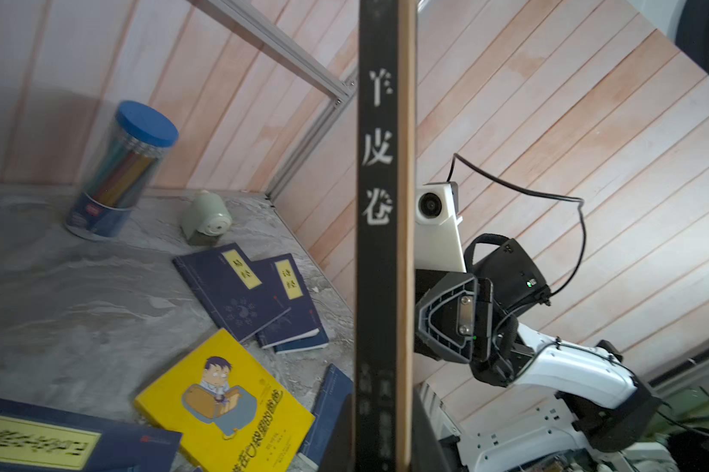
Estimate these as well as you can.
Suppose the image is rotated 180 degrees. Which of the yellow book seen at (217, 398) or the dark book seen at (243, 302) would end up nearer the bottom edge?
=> the dark book
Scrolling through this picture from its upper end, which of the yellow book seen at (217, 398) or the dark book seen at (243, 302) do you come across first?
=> the dark book
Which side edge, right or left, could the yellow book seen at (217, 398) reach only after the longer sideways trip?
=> right
